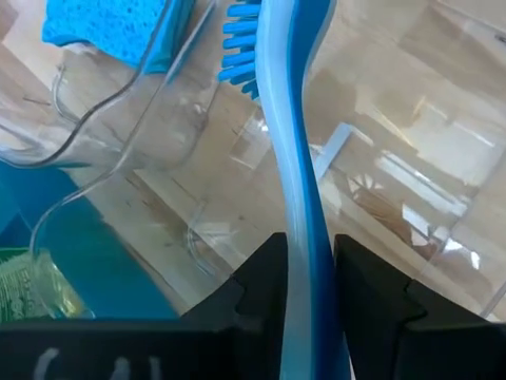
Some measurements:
If the gripper and the blue sponge were listed in the camera's left-to-right order, would the blue sponge come first? yes
Sweeping right in the camera image, does the gripper travel away from or toward the blue sponge? away from
